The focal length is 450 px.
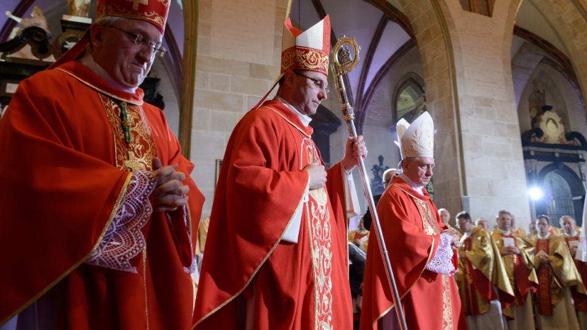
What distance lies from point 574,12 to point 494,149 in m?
3.83

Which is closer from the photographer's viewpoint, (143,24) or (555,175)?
(143,24)

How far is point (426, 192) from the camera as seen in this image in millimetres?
3691

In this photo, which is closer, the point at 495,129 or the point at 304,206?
the point at 304,206

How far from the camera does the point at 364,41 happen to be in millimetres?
13969

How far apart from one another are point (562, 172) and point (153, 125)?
1707 cm

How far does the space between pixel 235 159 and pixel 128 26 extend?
2.05 feet

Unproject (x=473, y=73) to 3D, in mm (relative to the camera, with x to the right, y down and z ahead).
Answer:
(3255, -1652, 8133)

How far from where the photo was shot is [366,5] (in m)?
12.7

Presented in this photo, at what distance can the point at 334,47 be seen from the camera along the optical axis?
8.50ft

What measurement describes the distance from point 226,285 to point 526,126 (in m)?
16.3

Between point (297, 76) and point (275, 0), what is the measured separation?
15.3 ft

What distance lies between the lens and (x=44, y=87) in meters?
1.37

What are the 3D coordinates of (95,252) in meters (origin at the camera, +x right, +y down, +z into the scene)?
(-0.54, 0.24, 1.23)

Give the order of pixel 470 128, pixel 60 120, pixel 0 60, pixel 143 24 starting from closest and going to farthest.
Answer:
pixel 60 120
pixel 143 24
pixel 0 60
pixel 470 128

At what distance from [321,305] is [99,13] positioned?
1.39 metres

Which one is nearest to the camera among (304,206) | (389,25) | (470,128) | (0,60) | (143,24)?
(143,24)

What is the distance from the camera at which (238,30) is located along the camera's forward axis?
616 cm

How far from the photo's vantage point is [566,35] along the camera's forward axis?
9.42 m

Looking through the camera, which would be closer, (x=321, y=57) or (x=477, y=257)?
(x=321, y=57)

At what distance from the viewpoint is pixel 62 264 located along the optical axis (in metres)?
1.19

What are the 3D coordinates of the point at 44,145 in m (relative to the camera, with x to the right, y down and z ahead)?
(-0.68, -0.05, 1.23)

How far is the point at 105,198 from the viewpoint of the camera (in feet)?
4.09
